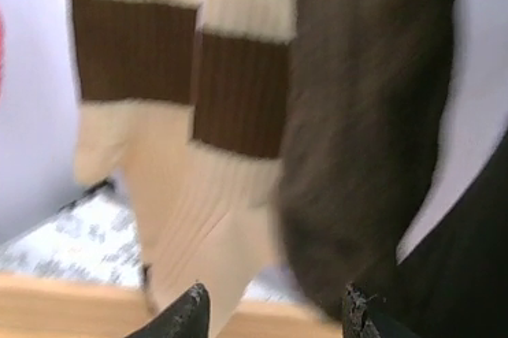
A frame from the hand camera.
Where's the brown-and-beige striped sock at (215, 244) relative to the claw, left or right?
left
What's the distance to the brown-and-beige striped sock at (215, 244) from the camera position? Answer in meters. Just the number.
0.324
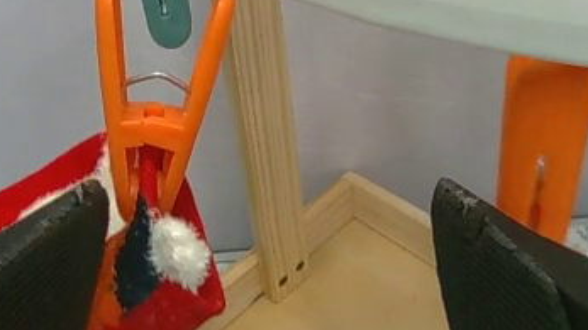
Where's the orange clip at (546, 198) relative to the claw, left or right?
right
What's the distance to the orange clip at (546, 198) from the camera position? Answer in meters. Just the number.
0.155
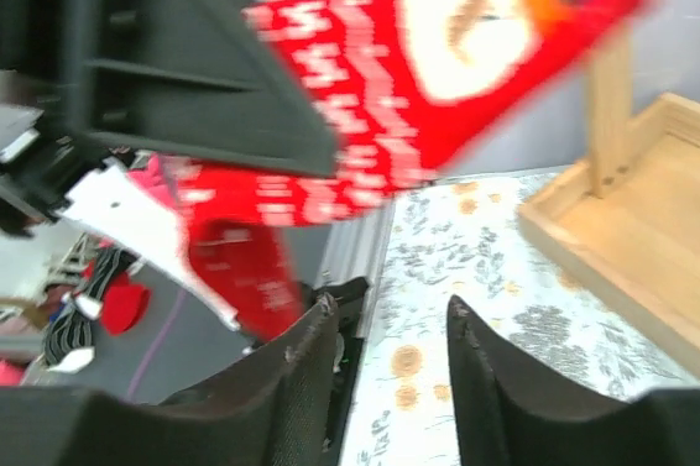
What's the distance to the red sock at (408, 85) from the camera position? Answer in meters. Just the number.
0.136
